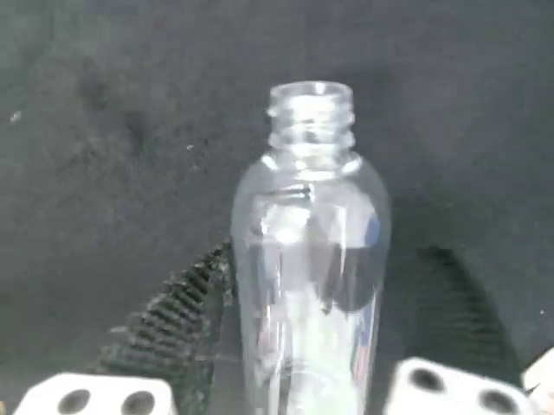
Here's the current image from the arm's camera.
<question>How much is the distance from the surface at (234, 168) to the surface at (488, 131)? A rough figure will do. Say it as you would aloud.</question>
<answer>Seven centimetres</answer>
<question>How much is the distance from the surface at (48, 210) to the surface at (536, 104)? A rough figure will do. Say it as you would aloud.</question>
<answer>Fifteen centimetres</answer>
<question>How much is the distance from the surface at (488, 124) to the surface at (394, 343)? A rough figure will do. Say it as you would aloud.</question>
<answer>Eight centimetres</answer>
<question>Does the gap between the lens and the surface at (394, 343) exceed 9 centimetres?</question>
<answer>Yep</answer>
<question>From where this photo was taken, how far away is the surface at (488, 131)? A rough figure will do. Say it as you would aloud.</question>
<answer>Eleven centimetres</answer>
